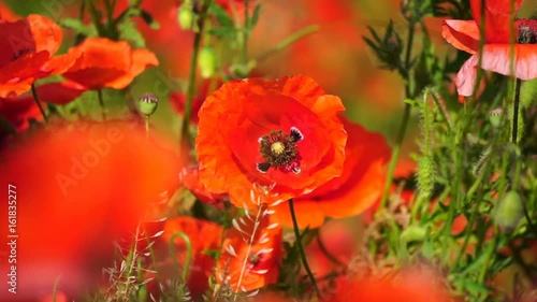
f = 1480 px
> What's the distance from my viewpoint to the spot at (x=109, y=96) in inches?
About 33.8 in from the camera.
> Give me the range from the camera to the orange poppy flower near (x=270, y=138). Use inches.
The depth is 28.3 in.
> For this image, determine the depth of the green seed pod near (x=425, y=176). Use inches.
27.2 in from the camera.
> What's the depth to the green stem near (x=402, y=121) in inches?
Maybe 31.7 in.
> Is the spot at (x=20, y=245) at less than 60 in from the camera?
yep
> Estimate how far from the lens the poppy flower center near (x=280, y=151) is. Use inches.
It's about 27.9 in away.
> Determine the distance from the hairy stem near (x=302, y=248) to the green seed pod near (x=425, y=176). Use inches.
That's roughly 2.6 in.
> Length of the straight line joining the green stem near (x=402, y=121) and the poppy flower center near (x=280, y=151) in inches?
4.6 in
